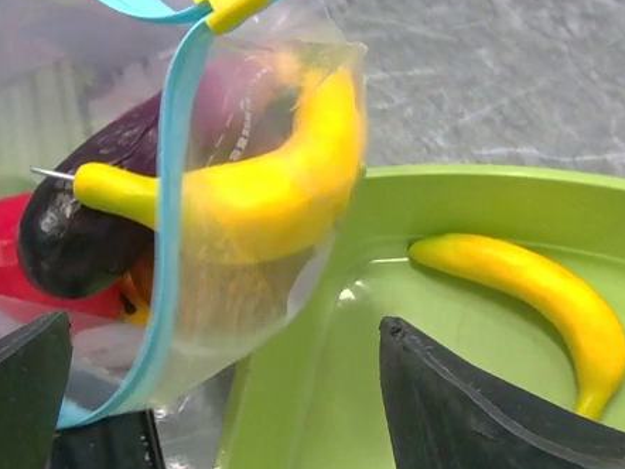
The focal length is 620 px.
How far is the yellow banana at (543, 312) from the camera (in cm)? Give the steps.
True size ≈ 13.3 cm
Edge pixels: (457, 233), (619, 382)
Size in the image = √((619 - 457)² + (382 - 233)²) = 220 px
Distance from the camera = focal length · true size / size in the image = 620 · 13.3 / 220 = 37.5 cm
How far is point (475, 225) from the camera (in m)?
0.426
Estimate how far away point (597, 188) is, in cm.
36.9
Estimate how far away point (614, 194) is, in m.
0.367
